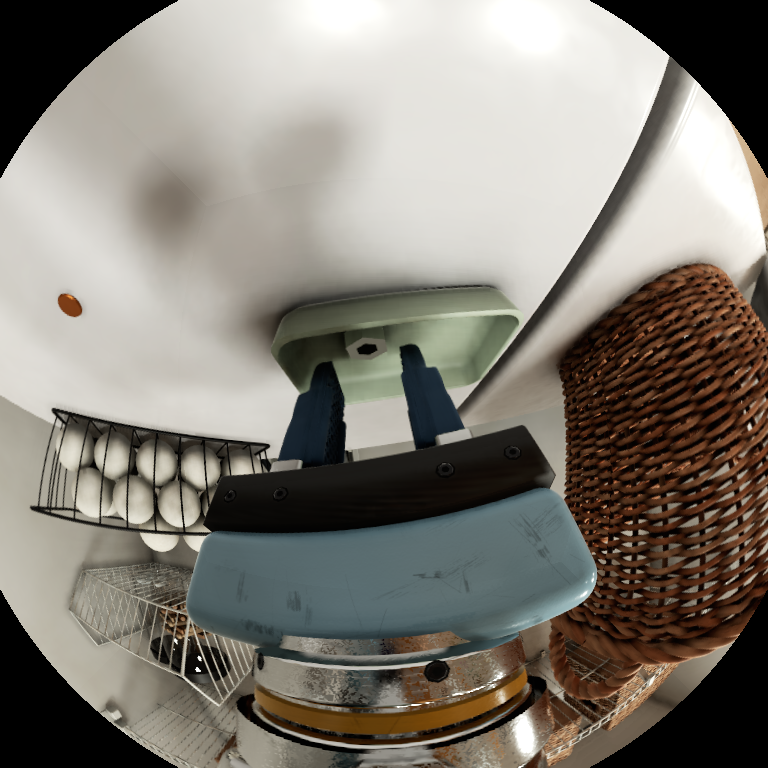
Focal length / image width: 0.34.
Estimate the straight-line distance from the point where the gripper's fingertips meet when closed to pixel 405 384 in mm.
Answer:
44

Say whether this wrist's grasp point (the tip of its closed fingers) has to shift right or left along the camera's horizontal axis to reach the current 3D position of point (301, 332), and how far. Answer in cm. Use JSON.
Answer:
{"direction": "left", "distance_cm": 3.0}

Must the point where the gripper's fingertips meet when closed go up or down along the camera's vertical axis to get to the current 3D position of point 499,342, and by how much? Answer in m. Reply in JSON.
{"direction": "up", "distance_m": 0.021}

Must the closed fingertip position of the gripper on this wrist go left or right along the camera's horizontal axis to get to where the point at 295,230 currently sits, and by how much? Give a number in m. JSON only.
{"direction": "left", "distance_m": 0.028}

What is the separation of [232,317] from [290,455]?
3.50 inches

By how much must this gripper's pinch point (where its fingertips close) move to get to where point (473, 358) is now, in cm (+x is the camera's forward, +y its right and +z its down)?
(4.7, 7.9, -1.4)

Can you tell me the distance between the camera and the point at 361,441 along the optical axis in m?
0.45

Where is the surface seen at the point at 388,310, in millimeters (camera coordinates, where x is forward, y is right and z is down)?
(121, 2, -35)

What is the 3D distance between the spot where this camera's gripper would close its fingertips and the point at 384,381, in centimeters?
5.6

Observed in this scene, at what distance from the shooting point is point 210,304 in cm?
11.2

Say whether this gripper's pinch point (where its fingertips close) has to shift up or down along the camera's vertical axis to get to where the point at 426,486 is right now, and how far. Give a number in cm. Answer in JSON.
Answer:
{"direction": "down", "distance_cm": 3.0}

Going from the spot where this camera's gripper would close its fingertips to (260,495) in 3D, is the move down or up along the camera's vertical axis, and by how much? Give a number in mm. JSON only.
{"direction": "down", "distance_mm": 37}

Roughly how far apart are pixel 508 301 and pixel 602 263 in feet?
0.35

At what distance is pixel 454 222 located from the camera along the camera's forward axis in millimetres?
97

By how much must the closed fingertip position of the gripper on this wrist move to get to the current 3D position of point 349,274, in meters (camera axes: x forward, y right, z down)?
(-0.036, -0.009, -0.047)

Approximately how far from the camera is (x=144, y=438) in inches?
11.07

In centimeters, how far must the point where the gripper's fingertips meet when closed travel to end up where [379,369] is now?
5.1

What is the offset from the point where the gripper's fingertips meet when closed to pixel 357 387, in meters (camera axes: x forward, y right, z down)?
(0.053, -0.013, 0.009)

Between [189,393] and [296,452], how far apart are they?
0.581 ft

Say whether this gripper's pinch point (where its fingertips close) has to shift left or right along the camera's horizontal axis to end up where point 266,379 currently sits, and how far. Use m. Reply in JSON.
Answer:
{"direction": "left", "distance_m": 0.086}
